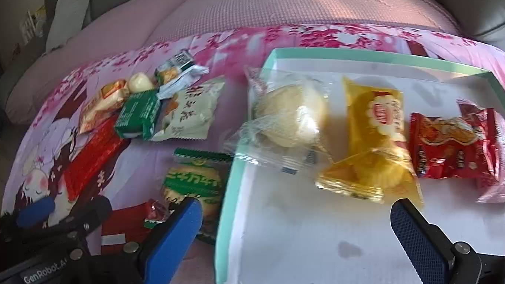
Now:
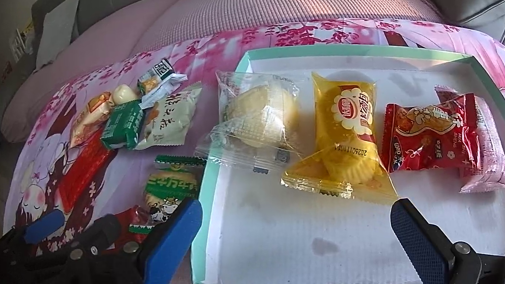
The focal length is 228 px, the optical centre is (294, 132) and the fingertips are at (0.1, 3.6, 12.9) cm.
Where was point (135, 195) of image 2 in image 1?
[150, 188]
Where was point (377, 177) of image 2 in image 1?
[405, 183]
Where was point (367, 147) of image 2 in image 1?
[399, 153]
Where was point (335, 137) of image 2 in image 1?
[370, 141]
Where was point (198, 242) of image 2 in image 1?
[222, 242]
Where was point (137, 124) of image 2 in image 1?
[154, 114]
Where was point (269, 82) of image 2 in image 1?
[303, 82]
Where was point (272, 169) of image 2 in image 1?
[301, 170]
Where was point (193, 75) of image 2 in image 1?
[214, 69]
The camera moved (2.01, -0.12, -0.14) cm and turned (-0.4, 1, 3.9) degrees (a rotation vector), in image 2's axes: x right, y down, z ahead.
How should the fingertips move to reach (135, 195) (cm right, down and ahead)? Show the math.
Match in image 1: (150, 188)
Lens distortion: too large to triangulate
Estimated depth ≈ 17.4 cm
Right of the camera ≈ -15.3 cm
Down from the camera ≈ 6.0 cm
Offset = (right, down, depth) − fingertips = (-15.3, 6.0, 17.4) − (0.1, 3.6, 12.9) = (-15.4, 2.4, 4.5) cm
Between the fingers? no
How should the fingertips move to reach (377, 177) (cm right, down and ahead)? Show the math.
Match in image 1: (405, 183)
Lens distortion: too large to triangulate
Estimated depth ≈ 13.6 cm
Right of the camera ≈ 5.3 cm
Down from the camera ≈ 2.8 cm
Offset = (right, down, depth) − fingertips = (5.3, 2.8, 13.6) − (0.1, 3.6, 12.9) = (5.2, -0.8, 0.7) cm
Between the fingers? no
